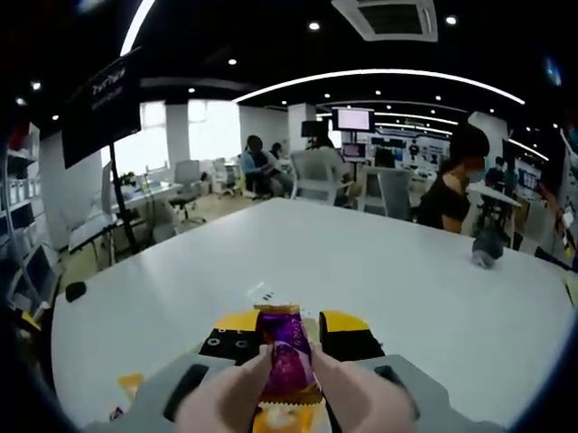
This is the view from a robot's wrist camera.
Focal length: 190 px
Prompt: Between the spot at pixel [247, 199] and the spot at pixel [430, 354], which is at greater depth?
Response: spot at pixel [247, 199]

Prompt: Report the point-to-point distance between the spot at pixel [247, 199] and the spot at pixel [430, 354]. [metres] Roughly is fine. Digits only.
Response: 3.9

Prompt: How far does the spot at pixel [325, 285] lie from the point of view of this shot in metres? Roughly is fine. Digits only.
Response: 0.4

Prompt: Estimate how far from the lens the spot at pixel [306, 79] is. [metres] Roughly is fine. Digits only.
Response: 3.1

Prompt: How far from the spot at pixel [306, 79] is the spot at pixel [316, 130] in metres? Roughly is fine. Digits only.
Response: 1.2

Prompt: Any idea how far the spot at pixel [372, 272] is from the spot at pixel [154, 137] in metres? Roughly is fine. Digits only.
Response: 5.0

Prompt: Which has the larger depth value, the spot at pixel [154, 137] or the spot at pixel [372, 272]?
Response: spot at pixel [154, 137]

